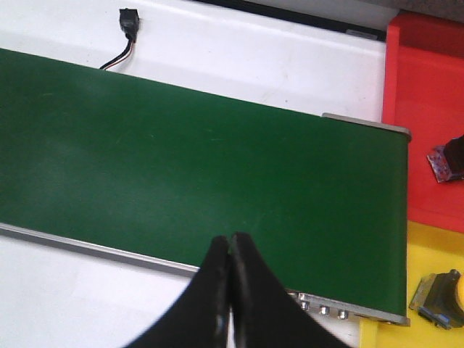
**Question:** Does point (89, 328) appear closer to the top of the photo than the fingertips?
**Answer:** No.

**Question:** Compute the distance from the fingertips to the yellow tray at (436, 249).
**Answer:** roughly 29.4 centimetres

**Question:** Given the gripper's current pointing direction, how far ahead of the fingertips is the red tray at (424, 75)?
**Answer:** Approximately 33.5 centimetres.

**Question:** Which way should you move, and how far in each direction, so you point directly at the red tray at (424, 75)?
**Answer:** 22.2 centimetres right and 2.2 centimetres up, then it's aligned.

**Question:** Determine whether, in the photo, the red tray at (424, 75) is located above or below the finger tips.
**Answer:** The red tray at (424, 75) appears above the finger tips in the photo.

